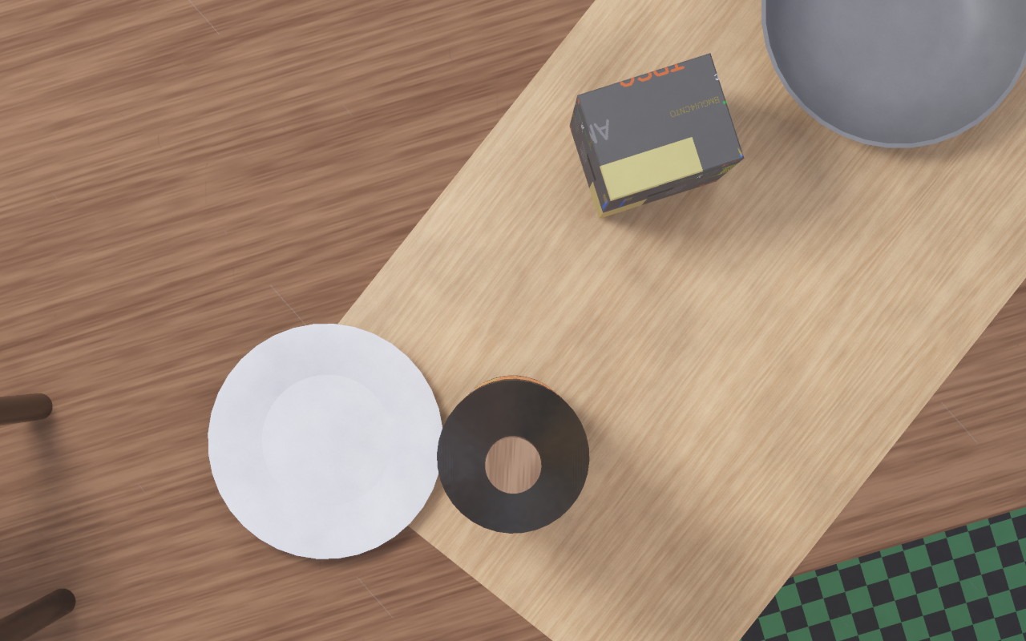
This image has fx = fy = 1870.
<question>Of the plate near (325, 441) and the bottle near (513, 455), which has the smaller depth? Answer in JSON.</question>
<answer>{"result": "bottle"}</answer>
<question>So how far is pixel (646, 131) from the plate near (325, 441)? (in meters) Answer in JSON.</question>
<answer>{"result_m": 0.33}</answer>
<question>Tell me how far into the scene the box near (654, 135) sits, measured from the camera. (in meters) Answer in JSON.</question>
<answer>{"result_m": 1.15}</answer>
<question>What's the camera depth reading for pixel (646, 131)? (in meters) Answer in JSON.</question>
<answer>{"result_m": 1.15}</answer>
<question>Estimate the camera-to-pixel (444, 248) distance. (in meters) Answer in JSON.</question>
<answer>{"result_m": 1.31}</answer>
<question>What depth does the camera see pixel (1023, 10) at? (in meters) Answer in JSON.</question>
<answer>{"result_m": 1.28}</answer>
